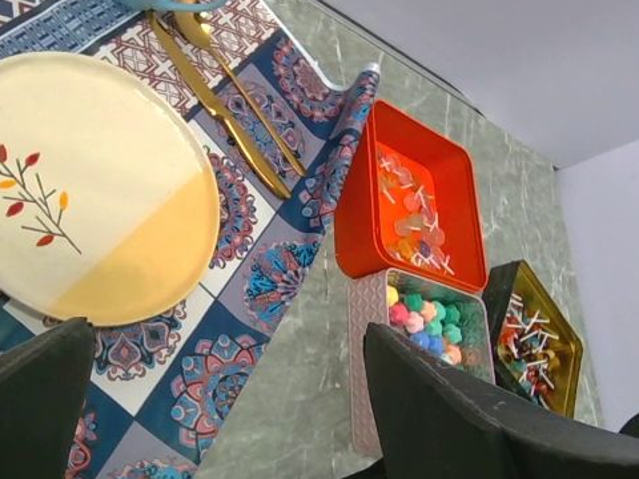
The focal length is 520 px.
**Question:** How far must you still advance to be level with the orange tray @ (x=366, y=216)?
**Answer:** 11 inches

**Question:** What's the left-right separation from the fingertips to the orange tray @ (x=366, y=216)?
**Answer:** right 5 inches

